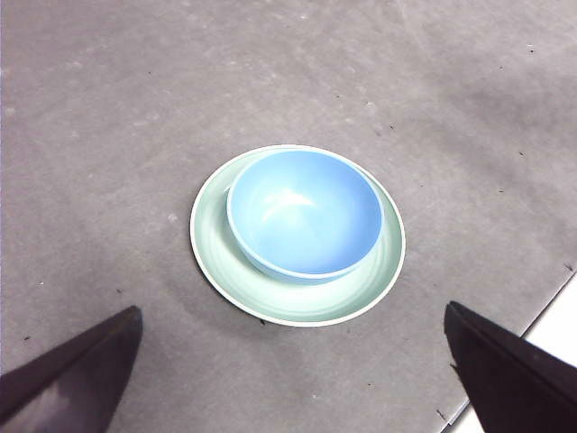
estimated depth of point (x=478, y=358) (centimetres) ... 10.1
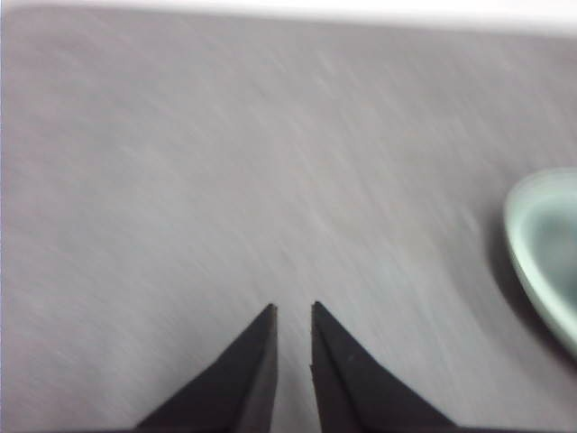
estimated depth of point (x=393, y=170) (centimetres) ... 36.2
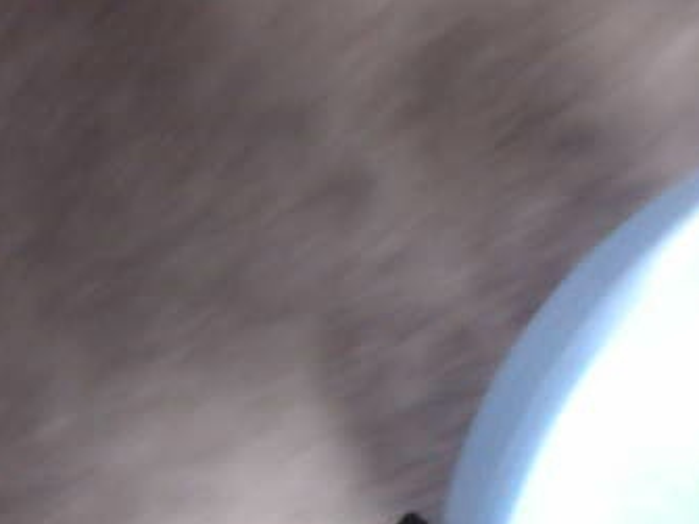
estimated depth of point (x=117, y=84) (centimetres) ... 14.7
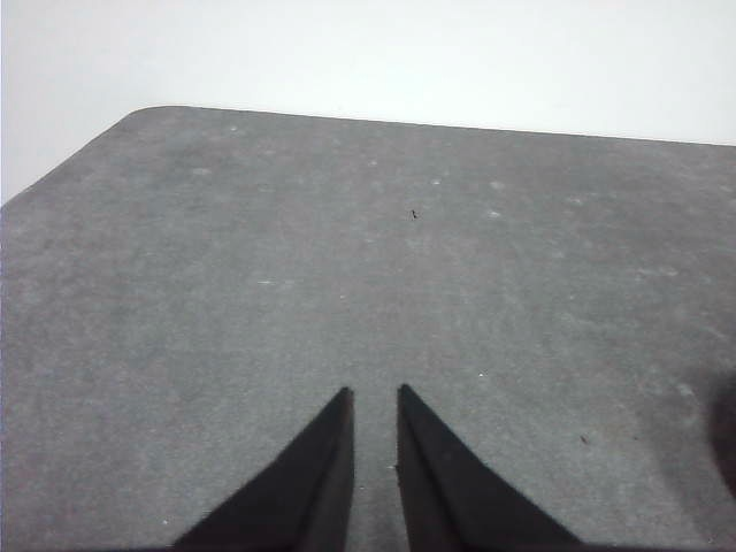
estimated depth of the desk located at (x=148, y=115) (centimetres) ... 65.5
